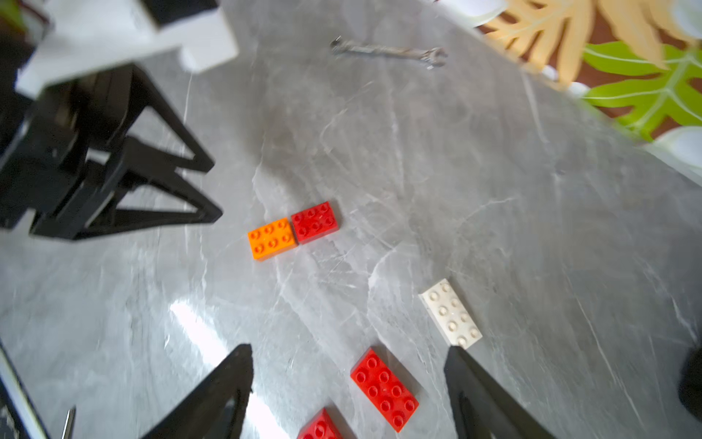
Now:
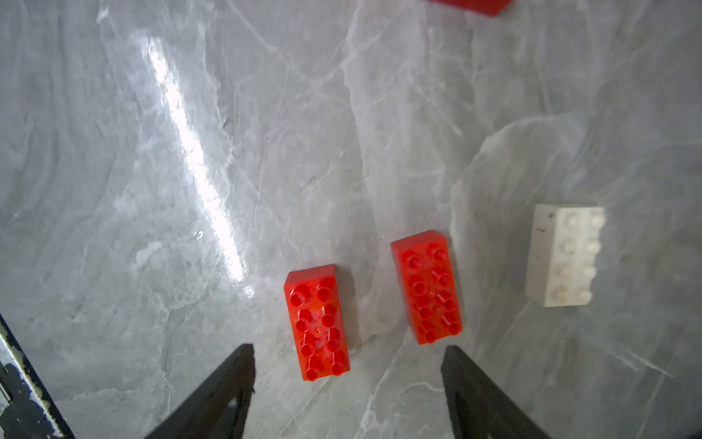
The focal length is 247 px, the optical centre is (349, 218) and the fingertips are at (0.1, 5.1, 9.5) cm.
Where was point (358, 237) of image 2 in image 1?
[330, 379]
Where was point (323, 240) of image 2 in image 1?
[311, 395]
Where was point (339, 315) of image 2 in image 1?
out of view
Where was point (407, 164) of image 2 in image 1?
[335, 319]
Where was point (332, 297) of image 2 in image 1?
[329, 432]
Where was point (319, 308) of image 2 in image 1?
out of view
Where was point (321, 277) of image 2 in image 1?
[315, 421]
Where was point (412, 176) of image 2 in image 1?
[342, 323]
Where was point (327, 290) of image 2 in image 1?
[322, 428]
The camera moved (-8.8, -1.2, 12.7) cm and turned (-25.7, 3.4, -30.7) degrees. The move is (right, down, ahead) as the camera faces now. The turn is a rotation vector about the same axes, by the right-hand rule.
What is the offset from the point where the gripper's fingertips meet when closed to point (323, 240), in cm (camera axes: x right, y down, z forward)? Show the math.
Same point in image 1: (311, 395)
Lens distortion: small, but non-square pixels can throw off triangulation
Depth by eye: about 16.6 cm
Right of the camera = (x - centre x) * depth / focal length = (323 - 349) * 16.6 / 247 = -1.7 cm
Down from the camera = (y - centre y) * depth / focal length = (240 - 218) * 16.6 / 247 = 1.5 cm
From the fingertips = (right, down, depth) - fingertips = (-1.7, 1.5, 16.6) - (0.1, 5.1, 9.5) = (-1.8, -3.6, 7.1) cm
If I closed now, would that point be between the fingertips? no
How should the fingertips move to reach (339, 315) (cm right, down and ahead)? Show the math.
Same point in image 1: out of view, so can't triangulate
Depth by eye: about 15.7 cm
Right of the camera: about -0.6 cm
Down from the camera: about 5.7 cm
From the fingertips = (right, down, depth) - fingertips = (-0.6, 5.7, 15.7) - (0.1, 5.1, 9.5) = (-0.7, 0.6, 6.2) cm
If I closed now, would that point be between the fingertips? no
